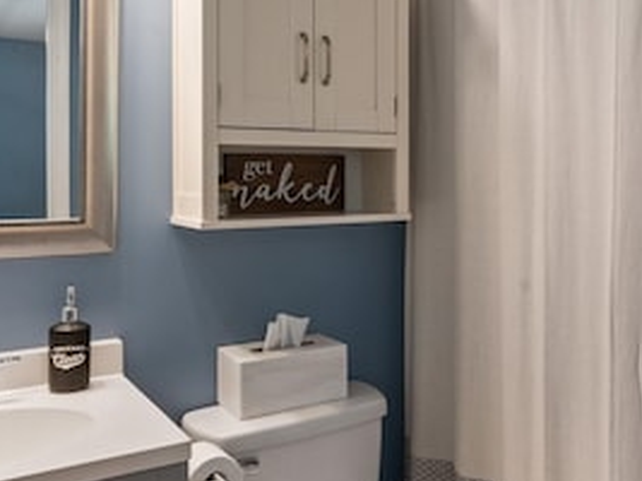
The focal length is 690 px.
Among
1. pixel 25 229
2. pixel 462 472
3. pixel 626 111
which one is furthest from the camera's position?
pixel 462 472

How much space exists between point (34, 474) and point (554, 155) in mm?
1104

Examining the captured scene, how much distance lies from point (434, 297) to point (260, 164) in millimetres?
576

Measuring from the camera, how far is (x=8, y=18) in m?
1.46

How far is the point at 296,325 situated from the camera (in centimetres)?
166

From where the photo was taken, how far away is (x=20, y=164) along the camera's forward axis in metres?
1.48

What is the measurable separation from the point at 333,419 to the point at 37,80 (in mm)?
959

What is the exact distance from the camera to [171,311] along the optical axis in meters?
1.64

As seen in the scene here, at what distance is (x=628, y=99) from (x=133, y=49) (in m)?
1.06

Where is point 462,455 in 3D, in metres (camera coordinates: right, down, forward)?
(0.37, 0.54, 1.78)

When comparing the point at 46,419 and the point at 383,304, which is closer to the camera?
the point at 46,419

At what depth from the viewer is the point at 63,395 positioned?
1.46 meters

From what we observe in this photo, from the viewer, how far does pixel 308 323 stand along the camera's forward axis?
69.9 inches

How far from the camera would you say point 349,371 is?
1.88m

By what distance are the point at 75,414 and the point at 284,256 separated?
58 centimetres

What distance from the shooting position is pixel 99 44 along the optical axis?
4.92ft

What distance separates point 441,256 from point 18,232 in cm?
97

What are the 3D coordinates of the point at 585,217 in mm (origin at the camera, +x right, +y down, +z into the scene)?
(562, -49, 1392)

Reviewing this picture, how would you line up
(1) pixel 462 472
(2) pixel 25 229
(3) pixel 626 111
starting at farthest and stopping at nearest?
(1) pixel 462 472, (2) pixel 25 229, (3) pixel 626 111

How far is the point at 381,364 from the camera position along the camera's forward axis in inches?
75.6

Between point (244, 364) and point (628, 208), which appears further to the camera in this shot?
point (244, 364)

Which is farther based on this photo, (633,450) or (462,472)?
(462,472)

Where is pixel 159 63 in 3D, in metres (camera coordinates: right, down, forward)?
(-0.35, -0.40, 1.56)
